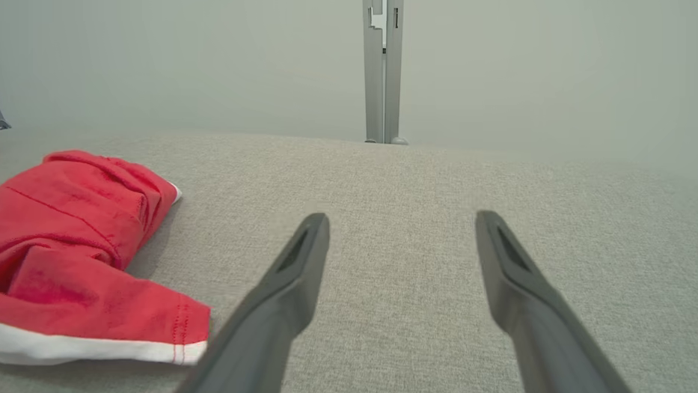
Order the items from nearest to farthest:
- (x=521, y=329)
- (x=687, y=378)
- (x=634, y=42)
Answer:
1. (x=521, y=329)
2. (x=687, y=378)
3. (x=634, y=42)

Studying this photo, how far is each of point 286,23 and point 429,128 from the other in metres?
0.336

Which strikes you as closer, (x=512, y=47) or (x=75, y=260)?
(x=75, y=260)

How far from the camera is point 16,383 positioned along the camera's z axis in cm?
21.8

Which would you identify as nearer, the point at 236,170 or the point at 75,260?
the point at 75,260

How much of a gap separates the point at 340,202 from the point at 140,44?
2.253 ft

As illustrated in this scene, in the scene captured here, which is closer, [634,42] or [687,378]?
[687,378]

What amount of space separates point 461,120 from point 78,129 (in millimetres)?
620

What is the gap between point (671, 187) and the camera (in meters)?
0.366

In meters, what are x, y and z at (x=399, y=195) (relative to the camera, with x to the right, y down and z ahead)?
(0.048, 0.000, 0.351)

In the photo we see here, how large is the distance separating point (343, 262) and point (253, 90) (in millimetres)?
595

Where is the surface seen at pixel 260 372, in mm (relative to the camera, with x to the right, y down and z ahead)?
(-16, 32, 70)

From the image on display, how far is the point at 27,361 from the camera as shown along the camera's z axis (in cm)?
20.6

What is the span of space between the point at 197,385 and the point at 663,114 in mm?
833

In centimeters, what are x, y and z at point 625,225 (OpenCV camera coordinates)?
(25.2, 2.7, 31.1)

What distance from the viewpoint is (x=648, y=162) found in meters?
0.656

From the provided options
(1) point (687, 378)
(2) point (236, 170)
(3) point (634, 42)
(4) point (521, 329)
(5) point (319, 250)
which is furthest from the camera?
(3) point (634, 42)

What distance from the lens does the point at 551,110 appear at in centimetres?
65.7

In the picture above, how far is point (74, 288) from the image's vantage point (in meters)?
0.214

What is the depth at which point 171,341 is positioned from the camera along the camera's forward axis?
0.685ft

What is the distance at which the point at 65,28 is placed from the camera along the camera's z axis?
81.0cm

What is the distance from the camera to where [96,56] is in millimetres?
823

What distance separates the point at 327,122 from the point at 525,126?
39.6cm
